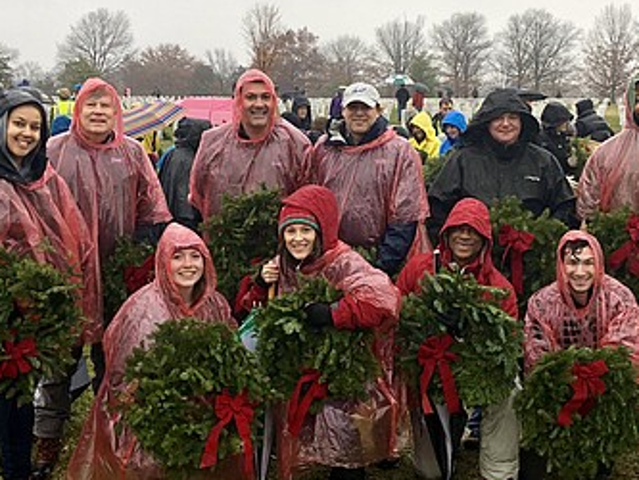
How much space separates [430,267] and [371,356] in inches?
22.2

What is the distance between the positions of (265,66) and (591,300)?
35729 millimetres

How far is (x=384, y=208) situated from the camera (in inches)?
192

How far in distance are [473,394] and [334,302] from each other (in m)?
0.73

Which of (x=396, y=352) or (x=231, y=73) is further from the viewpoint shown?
(x=231, y=73)

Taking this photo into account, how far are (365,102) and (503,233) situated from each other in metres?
0.94

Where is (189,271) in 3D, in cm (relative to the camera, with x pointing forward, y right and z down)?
(438, -58, 14)

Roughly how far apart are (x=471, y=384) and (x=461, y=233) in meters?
0.73

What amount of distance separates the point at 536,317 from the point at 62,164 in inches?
95.0

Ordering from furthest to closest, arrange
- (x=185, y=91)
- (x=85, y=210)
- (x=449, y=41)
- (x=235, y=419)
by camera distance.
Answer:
(x=449, y=41) > (x=185, y=91) > (x=85, y=210) > (x=235, y=419)

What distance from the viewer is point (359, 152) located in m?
4.87

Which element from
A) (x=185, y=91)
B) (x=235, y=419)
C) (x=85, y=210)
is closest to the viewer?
(x=235, y=419)

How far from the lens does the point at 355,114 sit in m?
4.87

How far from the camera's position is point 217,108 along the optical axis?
1713 centimetres

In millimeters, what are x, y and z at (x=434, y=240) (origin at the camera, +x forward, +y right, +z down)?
(5100, 606, 4)

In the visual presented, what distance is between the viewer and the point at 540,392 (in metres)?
4.24

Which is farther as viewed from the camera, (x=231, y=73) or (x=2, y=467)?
(x=231, y=73)

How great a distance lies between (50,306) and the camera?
13.3ft

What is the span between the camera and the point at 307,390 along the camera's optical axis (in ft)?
13.9

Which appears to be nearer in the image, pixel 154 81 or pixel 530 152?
pixel 530 152

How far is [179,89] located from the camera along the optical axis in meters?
57.3

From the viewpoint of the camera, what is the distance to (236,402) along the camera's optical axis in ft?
13.2

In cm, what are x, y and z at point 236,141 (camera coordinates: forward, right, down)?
(501, -42, -51)
